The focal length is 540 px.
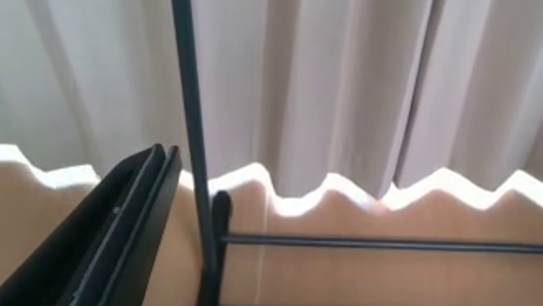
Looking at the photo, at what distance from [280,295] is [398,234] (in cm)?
28.7

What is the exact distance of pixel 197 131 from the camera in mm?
787

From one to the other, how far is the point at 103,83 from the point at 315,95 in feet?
1.280

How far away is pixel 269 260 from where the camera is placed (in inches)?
42.20

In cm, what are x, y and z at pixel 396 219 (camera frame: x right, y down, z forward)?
(27.1, 14.3, 114.5)

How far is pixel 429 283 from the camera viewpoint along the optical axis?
3.349 ft

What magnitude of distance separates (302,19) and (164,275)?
0.547 meters

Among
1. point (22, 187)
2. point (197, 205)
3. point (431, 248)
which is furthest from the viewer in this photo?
point (22, 187)

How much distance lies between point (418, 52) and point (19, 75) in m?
0.748

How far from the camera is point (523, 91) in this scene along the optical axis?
95.6cm

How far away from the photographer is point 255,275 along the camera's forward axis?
41.20 inches

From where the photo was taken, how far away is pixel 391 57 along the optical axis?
0.933 m

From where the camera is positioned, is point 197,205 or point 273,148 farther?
point 273,148

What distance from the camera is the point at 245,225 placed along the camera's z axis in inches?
44.80

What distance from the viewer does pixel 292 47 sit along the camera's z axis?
914 millimetres

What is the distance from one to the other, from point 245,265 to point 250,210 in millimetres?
141

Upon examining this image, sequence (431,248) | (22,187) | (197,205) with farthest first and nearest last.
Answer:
(22,187)
(431,248)
(197,205)

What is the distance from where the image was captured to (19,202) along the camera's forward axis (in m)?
1.212

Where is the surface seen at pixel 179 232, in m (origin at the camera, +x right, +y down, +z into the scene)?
(-0.187, 0.165, 1.135)

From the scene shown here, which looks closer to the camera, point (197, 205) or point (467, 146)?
point (197, 205)

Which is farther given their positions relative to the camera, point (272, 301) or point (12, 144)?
point (12, 144)

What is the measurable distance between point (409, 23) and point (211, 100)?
1.297 ft

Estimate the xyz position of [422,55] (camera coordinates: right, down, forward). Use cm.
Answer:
(26.2, -16.9, 91.9)
